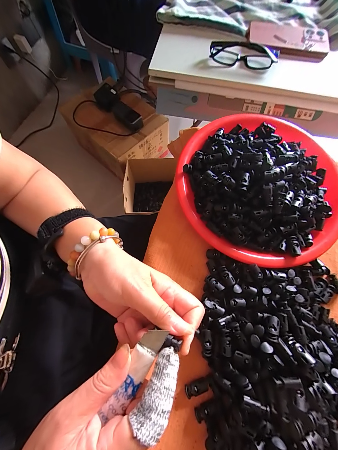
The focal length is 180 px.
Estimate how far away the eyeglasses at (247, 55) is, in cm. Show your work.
Endpoints: (209, 50), (278, 59)
True size ≈ 14.4 cm
Apparent size = √((278 - 209)² + (59 - 50)²) = 70 px
Depth = focal length · true size / apparent size = 180 · 14.4 / 70 = 37.0 cm
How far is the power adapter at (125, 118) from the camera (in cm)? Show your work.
Endpoints: (113, 105), (141, 128)
True size ≈ 14.3 cm
Apparent size = √((141 - 113)² + (128 - 105)²) = 36 px
Depth = focal length · true size / apparent size = 180 · 14.3 / 36 = 71.5 cm
